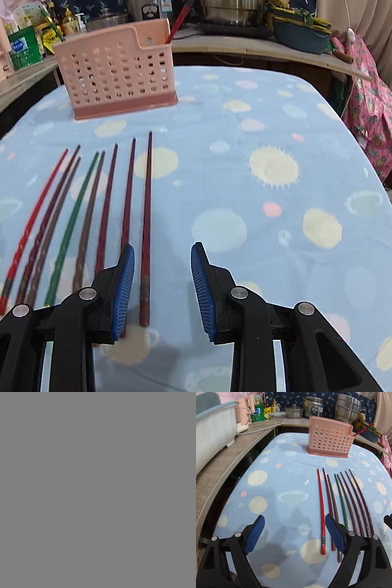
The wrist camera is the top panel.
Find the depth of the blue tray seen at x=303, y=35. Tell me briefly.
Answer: 56.7 cm, roughly.
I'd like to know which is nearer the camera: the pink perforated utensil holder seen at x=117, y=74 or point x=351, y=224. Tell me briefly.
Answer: Point x=351, y=224 is in front.
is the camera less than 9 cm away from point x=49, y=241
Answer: Nope
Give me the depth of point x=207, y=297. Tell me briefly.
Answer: 8.1 cm, roughly.
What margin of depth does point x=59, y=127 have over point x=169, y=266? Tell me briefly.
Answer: 15.5 cm.
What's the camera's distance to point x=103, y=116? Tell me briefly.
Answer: 34.2 cm.
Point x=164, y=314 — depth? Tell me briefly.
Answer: 15.2 cm from the camera.
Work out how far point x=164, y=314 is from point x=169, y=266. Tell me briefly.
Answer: They're about 4.1 cm apart.
